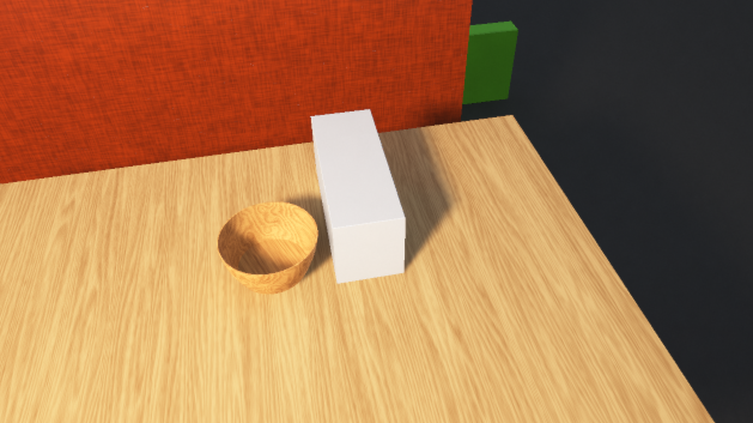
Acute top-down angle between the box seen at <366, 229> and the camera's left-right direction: 79 deg
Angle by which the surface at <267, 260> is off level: 0 deg
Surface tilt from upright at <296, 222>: 16 deg
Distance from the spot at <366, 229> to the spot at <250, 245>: 20.9 centimetres
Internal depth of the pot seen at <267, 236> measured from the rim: 6.0 centimetres
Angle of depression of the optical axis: 45 deg
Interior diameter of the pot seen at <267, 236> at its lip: 13.6 centimetres
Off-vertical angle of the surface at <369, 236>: 0 deg
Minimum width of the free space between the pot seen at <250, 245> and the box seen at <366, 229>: 1.7 centimetres
